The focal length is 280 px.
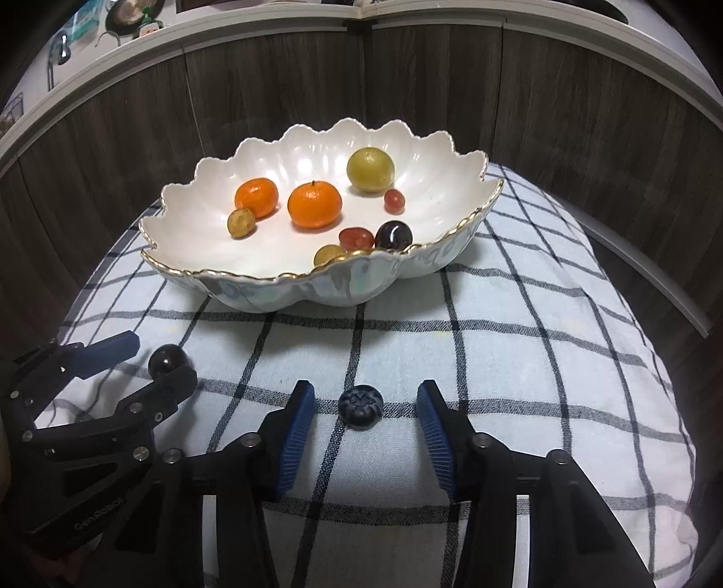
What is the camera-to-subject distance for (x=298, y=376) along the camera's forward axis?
0.147m

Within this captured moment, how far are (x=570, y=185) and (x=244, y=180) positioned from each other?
20.47 inches

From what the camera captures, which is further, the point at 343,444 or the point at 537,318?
the point at 537,318

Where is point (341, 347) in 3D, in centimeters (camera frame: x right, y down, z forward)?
(-1.4, 2.1, 16.0)

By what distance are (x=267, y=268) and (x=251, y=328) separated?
0.169 ft

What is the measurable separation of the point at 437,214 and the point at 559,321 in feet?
0.435

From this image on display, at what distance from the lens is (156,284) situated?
20.4cm

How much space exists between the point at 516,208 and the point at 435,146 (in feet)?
0.362

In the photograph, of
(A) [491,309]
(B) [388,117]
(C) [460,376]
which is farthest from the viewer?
(B) [388,117]

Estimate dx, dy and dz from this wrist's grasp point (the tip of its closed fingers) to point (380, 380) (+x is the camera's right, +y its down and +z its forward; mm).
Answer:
(7, 0, 15)

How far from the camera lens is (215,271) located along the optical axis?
10.1 cm

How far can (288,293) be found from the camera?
12.4 centimetres

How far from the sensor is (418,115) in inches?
20.62

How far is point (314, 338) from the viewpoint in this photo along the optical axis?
0.540ft

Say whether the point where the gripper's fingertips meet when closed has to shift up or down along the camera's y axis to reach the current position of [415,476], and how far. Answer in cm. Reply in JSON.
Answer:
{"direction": "down", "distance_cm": 3.7}

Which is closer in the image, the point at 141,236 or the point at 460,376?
the point at 460,376

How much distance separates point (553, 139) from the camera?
1.101ft

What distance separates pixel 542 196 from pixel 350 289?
31.6cm

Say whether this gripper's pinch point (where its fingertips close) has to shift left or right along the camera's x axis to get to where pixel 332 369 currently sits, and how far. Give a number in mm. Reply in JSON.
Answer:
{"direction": "left", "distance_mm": 19}

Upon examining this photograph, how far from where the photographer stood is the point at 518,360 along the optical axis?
0.143 meters

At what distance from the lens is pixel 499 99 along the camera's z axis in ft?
1.186

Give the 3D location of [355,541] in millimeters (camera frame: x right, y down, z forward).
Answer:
(-4, 98, 89)

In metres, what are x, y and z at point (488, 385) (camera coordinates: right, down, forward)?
(0.066, 0.040, 0.136)

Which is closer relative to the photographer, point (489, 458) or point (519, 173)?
point (489, 458)

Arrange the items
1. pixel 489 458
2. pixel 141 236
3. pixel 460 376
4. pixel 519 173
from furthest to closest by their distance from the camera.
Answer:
pixel 519 173 > pixel 141 236 > pixel 460 376 > pixel 489 458

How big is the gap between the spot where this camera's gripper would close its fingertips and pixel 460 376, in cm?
5.2

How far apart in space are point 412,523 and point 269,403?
9.3cm
